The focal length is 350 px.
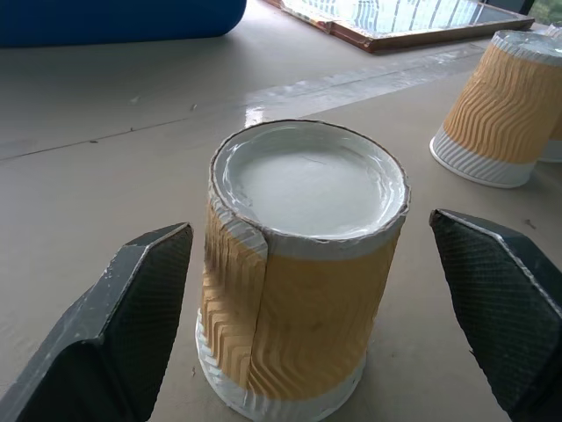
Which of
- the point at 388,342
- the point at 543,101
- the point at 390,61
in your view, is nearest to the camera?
the point at 388,342

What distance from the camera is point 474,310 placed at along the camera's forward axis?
0.260 feet

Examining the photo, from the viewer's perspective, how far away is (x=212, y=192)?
9.1 centimetres

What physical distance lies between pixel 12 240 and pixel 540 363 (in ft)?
0.626

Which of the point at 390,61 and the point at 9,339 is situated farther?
the point at 390,61

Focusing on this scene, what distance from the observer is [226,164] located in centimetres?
9.9

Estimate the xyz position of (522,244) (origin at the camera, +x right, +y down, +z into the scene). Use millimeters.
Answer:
(48, 7, 69)

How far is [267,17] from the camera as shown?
51.7 centimetres

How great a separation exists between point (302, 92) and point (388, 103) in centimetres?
7.9

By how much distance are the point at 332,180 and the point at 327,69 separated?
313 millimetres

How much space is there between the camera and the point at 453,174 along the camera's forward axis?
23.8 cm

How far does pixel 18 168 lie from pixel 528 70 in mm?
298

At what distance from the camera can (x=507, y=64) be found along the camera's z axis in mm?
205

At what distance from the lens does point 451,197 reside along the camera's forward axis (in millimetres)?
217

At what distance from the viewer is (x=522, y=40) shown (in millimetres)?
211

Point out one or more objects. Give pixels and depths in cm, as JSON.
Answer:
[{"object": "lone cup", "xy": [302, 265], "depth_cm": 8.0}]

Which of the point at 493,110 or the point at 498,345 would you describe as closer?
the point at 498,345

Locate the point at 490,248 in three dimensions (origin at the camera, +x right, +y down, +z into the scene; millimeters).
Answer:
(45, 8, 74)
